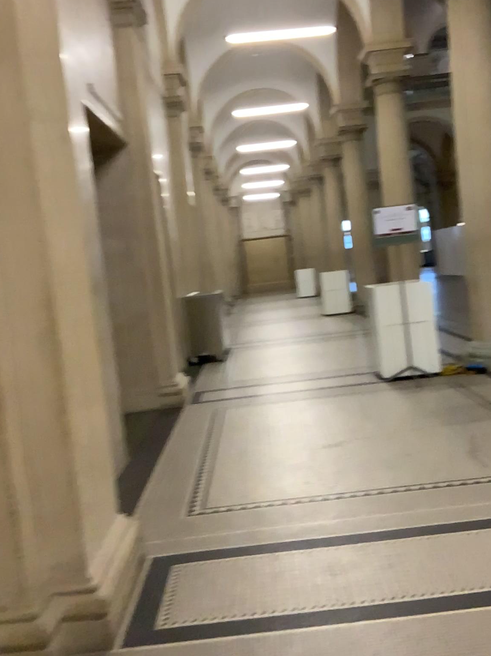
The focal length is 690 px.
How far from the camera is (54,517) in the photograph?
2763mm

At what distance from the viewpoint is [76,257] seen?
9.76 feet

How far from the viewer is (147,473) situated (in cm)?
483

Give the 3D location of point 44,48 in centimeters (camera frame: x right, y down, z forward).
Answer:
(-84, -117, 287)

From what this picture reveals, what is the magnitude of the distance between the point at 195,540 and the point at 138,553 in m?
0.29

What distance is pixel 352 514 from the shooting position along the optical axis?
3.68 meters

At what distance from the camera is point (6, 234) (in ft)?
8.58

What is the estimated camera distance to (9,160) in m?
2.64

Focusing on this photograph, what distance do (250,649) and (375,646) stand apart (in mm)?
448

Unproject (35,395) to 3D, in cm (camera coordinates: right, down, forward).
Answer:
(-81, 26, 267)

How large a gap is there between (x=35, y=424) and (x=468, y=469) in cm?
264

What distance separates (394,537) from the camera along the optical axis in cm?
334

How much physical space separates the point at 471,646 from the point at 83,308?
2020mm

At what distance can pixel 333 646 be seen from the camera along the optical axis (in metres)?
2.49

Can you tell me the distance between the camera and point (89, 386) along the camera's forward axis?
10.1 feet

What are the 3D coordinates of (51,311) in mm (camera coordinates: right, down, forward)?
(-754, -63, 2695)
